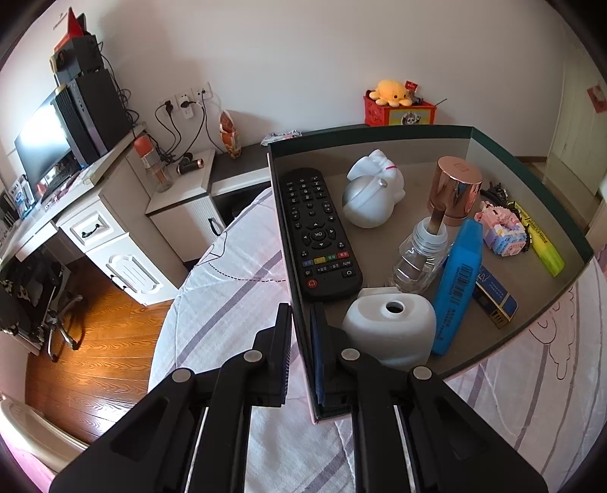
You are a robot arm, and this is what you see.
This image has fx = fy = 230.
Quick one: depth of pixel 130,248? Give it in cm. A rough figure will do.
73 cm.
Camera distance of pixel 202,86? Give it in cm. A rough figure will do.
81 cm.
What is the distance between the camera and pixel 434,99? Give it in cm. A rough figure will do.
102 cm.
Check which of pixel 356,294 and pixel 187,126 is farther from the camera.
Pixel 187,126.
Quick one: depth of pixel 285,339? Give it in cm. A rough figure will do.
9 cm.
